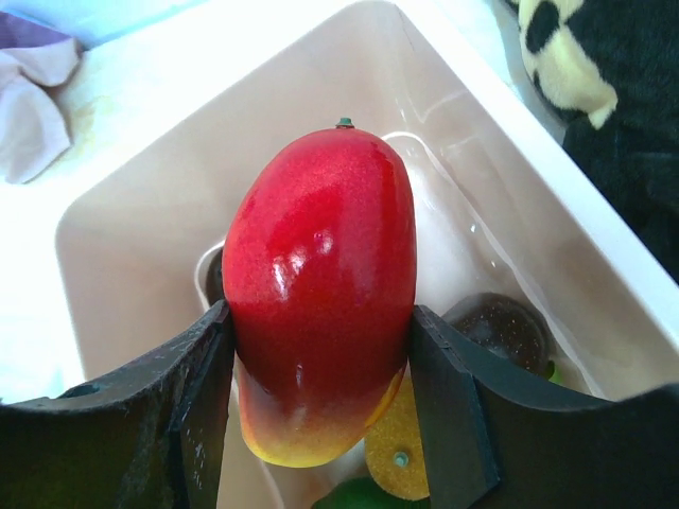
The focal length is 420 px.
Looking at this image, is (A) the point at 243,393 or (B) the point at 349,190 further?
(A) the point at 243,393

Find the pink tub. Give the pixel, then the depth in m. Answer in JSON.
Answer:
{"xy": [139, 244], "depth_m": 0.242}

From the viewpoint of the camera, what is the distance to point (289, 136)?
0.778 ft

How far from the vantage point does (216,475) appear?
0.12 metres

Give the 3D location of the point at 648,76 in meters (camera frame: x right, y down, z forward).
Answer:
(0.147, -0.086, 0.195)

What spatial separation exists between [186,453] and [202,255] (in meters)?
0.21

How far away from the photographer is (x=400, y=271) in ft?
0.41

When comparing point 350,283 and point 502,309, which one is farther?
point 502,309

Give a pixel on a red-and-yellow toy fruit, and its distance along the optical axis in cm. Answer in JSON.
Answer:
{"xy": [319, 287], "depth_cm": 11.6}

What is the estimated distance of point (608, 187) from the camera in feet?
0.69

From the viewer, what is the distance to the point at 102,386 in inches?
3.10

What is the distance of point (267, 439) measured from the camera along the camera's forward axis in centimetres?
13.6

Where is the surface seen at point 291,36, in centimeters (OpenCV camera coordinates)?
(-2.2, -10.2, 19.0)

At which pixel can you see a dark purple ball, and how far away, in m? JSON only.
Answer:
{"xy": [499, 332], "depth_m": 0.211}

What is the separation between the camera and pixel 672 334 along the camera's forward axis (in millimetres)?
135

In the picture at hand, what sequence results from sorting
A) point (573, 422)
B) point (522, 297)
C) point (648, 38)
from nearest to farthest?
point (573, 422) < point (648, 38) < point (522, 297)

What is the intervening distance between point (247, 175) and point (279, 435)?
16.3 cm

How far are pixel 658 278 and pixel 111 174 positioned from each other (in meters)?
0.23

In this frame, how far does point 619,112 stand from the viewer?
0.714 feet

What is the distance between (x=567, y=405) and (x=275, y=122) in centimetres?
19.8
